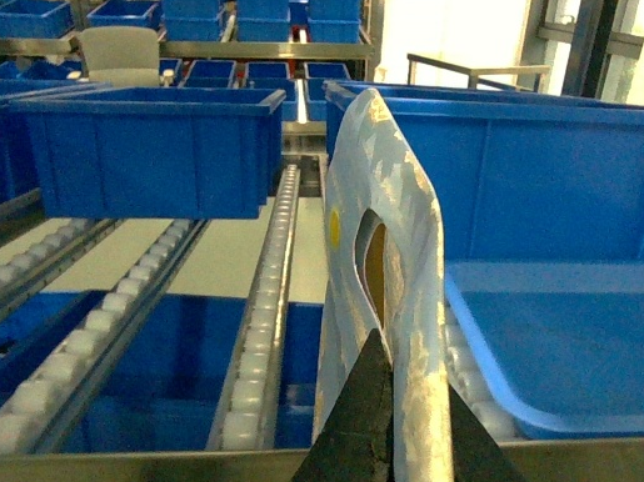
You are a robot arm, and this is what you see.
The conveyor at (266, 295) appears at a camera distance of 52.1 centimetres.
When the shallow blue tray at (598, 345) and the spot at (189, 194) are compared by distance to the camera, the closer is the shallow blue tray at (598, 345).
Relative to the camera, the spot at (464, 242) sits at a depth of 50.6 centimetres.
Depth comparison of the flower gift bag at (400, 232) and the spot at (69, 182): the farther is the spot at (69, 182).
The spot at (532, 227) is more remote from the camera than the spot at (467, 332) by 12.7 centimetres.
